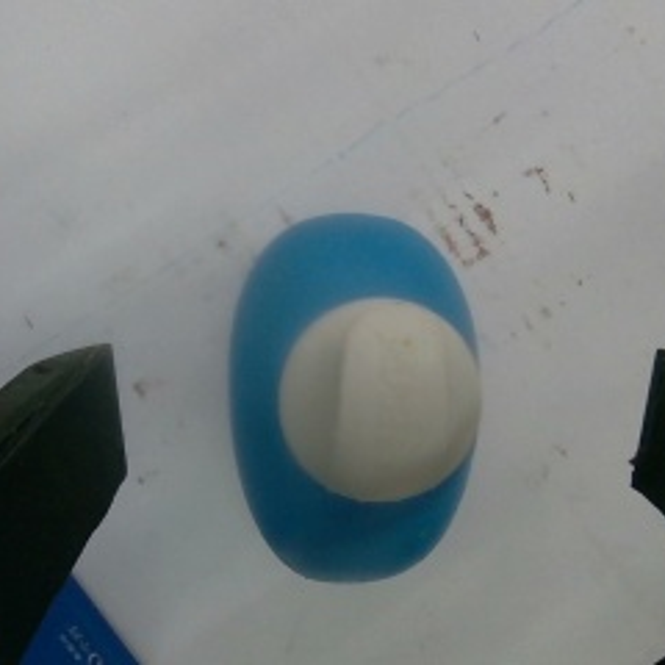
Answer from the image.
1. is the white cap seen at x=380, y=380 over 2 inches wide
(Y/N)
N
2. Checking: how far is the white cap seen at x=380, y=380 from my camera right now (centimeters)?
Approx. 8.6 centimeters
